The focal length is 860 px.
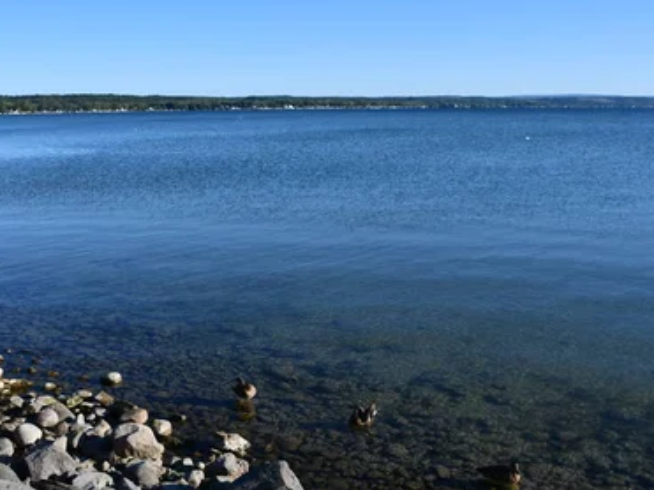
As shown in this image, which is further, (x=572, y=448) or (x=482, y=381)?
(x=482, y=381)

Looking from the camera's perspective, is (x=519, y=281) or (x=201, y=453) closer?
(x=201, y=453)

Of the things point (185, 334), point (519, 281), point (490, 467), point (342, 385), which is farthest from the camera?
point (519, 281)

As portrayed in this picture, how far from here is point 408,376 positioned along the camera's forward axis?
55.7 ft

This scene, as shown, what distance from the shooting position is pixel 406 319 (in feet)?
68.0

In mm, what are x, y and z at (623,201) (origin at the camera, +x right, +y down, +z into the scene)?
(14187, -2091, 41800)

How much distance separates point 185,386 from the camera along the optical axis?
54.6 ft

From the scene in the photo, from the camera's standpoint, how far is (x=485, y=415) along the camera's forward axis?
15.2 metres

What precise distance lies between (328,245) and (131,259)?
22.3 ft

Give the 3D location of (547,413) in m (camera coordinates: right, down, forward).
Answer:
(3.82, 2.92, 15.29)

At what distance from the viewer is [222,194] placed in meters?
46.1

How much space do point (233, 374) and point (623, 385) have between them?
24.5 ft

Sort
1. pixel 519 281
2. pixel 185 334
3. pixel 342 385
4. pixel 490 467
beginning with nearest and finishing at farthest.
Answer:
pixel 490 467
pixel 342 385
pixel 185 334
pixel 519 281

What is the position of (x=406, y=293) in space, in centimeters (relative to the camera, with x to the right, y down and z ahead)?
(210, 128, 2310)

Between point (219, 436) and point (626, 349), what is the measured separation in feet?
30.2

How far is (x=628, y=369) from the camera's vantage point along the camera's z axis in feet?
57.1

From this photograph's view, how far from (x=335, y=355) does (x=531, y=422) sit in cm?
472

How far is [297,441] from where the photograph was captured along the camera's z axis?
46.6ft

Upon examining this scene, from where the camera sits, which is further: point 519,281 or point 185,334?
point 519,281

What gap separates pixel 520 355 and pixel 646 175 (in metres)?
42.3

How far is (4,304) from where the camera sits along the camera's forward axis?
2276cm

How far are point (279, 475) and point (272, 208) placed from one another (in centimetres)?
2925

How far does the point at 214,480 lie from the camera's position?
40.5ft
